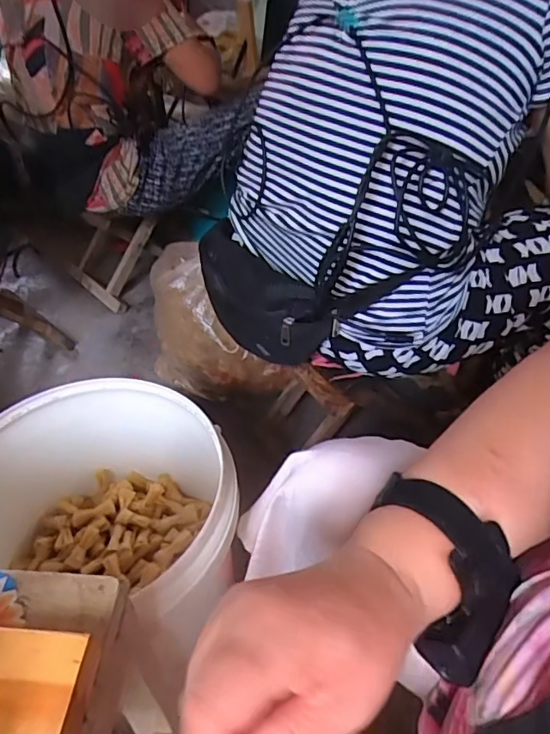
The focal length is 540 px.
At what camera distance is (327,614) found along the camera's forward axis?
0.223 metres

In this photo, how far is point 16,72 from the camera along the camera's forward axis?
1.035 m

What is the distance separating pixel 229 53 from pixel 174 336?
0.826 metres

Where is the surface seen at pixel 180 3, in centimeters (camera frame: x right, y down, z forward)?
(-24.4, -94.1, 140.5)

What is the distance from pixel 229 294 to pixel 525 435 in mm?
474

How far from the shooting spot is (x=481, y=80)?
0.533m

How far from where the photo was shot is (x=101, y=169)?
1084mm

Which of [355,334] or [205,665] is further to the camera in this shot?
[355,334]

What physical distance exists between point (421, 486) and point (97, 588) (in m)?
0.222

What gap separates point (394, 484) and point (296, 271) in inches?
16.37

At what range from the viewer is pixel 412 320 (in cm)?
65.1

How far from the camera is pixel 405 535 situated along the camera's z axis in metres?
0.268

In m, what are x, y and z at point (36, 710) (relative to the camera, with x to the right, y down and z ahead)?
(-0.124, 0.179, 0.282)

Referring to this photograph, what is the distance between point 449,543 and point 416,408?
77.7cm

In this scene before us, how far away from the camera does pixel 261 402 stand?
1.019m

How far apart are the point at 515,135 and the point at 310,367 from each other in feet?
1.204

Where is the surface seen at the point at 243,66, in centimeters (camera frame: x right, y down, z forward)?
(-7.6, -72.6, 131.0)

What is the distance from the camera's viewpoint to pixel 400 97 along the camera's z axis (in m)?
0.541

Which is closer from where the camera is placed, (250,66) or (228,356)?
(228,356)

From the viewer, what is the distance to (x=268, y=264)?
69.7 cm

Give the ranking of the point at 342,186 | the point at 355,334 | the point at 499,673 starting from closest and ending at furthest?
the point at 499,673 → the point at 342,186 → the point at 355,334

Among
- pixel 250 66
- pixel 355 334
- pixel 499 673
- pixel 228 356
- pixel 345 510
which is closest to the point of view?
pixel 499 673

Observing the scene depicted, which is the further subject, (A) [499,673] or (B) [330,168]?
(B) [330,168]
